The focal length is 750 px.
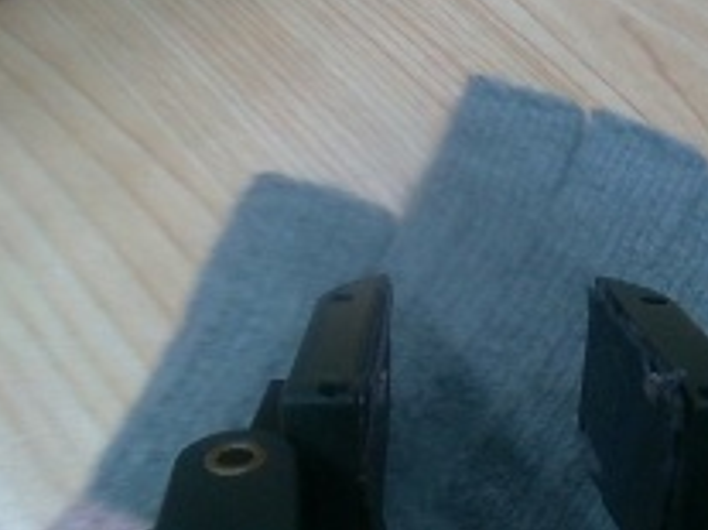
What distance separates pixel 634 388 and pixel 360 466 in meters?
0.032

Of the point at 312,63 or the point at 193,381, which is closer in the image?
the point at 193,381

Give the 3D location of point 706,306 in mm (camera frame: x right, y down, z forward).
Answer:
(51, 6, 104)

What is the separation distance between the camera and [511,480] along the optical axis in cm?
9.3

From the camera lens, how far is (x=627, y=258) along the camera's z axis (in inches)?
4.29

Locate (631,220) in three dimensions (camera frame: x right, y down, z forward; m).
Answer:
(0.043, -0.007, 0.113)

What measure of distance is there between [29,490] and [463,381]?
0.072 metres

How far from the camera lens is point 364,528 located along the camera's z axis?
0.071 m

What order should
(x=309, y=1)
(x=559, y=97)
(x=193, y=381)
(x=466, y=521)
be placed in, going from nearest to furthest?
1. (x=466, y=521)
2. (x=193, y=381)
3. (x=559, y=97)
4. (x=309, y=1)

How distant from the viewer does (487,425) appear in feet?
0.317

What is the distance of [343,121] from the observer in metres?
0.155

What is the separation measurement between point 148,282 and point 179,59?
55 millimetres

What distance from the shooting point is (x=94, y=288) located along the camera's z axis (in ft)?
0.456

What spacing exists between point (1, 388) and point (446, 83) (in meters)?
0.103

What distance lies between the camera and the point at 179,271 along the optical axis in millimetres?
139

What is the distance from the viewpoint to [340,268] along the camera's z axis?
0.395 feet

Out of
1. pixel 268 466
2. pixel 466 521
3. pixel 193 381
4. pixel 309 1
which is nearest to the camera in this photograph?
pixel 268 466

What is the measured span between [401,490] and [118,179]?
9.0 centimetres

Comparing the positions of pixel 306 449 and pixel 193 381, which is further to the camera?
pixel 193 381

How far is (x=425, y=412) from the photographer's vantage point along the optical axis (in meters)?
0.099

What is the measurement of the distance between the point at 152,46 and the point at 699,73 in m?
0.119

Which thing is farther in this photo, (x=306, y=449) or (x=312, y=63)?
(x=312, y=63)

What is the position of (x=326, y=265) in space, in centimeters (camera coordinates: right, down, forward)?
(-0.4, 0.0, 12.1)
